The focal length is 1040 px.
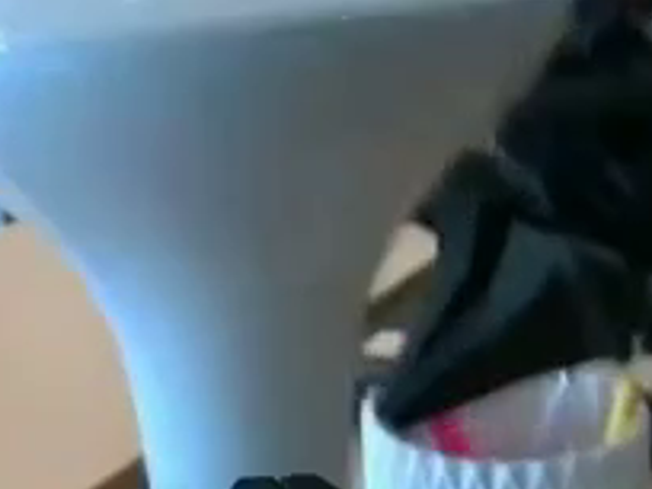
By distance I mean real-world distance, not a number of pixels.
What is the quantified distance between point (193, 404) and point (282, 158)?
3.9cm

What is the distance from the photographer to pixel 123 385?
891 millimetres

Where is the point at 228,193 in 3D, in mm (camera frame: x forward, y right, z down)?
(118, -11, -6)

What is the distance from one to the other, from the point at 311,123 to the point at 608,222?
0.21 meters

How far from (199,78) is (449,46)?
0.091ft

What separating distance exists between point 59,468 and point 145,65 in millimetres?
675

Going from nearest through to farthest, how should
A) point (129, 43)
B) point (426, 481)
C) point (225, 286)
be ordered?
point (129, 43), point (225, 286), point (426, 481)

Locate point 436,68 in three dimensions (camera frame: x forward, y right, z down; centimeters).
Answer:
(11.7, 1.1, -1.9)

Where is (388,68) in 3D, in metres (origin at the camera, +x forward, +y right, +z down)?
(0.114, 0.006, -0.018)

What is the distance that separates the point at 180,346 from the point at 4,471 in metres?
0.66

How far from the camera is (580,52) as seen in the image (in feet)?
0.95

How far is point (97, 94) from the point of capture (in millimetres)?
110

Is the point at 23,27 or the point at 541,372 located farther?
the point at 541,372

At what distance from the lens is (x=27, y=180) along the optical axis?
0.12 metres

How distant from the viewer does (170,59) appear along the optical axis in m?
0.11

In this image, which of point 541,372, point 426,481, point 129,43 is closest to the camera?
point 129,43

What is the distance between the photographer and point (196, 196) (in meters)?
0.12

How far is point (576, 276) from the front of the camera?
30.8cm

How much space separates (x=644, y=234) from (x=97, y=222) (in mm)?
215

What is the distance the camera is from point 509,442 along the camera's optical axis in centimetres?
47.7

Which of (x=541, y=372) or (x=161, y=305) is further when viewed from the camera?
(x=541, y=372)

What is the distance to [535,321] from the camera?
1.047 feet
